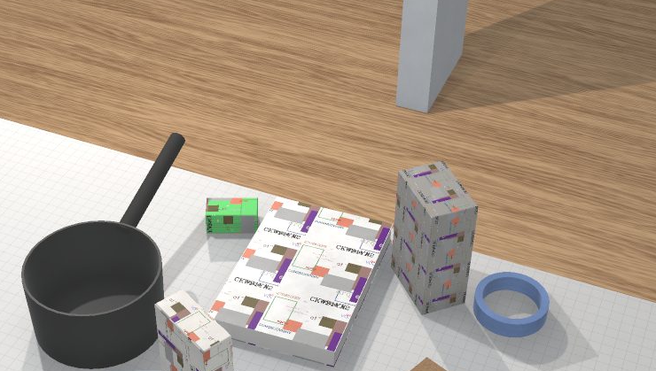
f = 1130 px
| the pot at <99, 282> distance from viewpoint (metres) | 1.5 |
| the box at <433, 236> camera depth (metres) | 1.4 |
| depth reading for the point at <238, 365> (metres) | 1.4 |
